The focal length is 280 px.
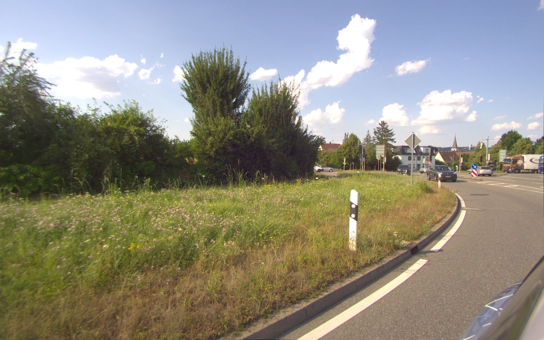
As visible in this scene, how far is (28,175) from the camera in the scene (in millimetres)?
9746

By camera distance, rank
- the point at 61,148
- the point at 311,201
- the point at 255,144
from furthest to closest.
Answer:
the point at 255,144
the point at 61,148
the point at 311,201

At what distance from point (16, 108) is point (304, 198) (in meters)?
10.1

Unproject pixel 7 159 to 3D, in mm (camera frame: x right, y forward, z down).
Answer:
(-9937, 10701, -271)

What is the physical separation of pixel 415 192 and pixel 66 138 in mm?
13930

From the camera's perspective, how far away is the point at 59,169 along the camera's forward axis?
10465 millimetres

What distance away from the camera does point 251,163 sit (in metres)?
18.7

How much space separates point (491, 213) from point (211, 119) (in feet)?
47.8

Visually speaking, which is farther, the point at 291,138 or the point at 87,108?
the point at 291,138

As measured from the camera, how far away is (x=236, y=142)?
16623 mm

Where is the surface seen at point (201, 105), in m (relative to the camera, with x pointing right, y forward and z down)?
(-4.53, 18.94, -3.96)

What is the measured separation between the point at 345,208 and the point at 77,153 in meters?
9.41

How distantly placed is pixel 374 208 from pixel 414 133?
8282 mm

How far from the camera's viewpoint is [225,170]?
17004 millimetres

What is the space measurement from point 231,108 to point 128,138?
8.93 meters

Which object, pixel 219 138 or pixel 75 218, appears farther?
pixel 219 138

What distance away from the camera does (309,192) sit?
30.6 feet

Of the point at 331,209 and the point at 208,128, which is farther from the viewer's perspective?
the point at 208,128

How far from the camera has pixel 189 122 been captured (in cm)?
1871

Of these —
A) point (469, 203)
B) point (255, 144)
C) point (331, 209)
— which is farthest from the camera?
point (255, 144)

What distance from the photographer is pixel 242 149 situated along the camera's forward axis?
17220 mm

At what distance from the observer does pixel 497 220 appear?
25.9ft

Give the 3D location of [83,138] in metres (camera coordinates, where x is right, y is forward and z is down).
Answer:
(-7.07, 10.73, -1.04)
